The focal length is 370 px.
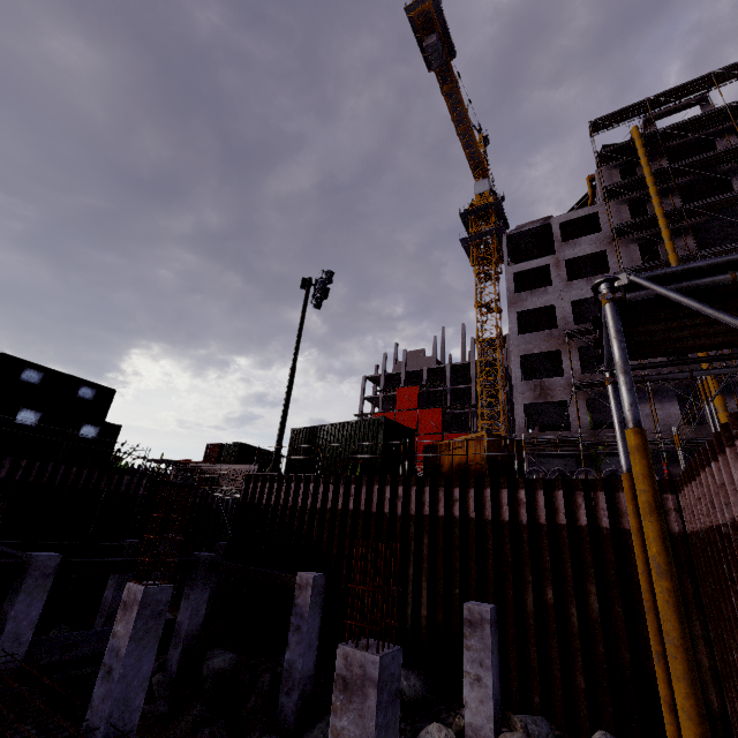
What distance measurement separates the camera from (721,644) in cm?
740

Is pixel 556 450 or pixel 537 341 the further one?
pixel 537 341

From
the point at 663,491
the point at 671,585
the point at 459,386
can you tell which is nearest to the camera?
the point at 671,585

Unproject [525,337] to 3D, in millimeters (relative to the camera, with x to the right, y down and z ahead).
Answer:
(12432, -2523, 29359)

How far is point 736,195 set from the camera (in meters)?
24.2

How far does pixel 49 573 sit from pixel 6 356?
1705 centimetres

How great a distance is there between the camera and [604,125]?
3231 cm

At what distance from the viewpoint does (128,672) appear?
6.43 metres

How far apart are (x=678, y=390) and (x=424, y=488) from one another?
20384 mm

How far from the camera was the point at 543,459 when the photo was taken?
92.1 ft

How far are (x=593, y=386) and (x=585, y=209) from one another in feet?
52.9

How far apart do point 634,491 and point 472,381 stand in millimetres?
54727

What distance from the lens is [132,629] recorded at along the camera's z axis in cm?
657

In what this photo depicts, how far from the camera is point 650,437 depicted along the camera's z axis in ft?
74.6

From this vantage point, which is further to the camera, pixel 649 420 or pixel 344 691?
pixel 649 420

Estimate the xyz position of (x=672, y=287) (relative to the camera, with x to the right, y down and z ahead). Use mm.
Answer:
(1853, -496, 2250)

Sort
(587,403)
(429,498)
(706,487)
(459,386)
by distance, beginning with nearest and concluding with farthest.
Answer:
(706,487) → (429,498) → (587,403) → (459,386)

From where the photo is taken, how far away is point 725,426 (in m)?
5.23

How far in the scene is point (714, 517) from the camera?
6.39m

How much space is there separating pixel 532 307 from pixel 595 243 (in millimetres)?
6876

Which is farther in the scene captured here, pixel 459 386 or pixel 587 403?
pixel 459 386

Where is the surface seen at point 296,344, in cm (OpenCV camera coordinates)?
(-391, -134, 2000)

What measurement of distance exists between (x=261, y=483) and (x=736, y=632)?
15.0 meters
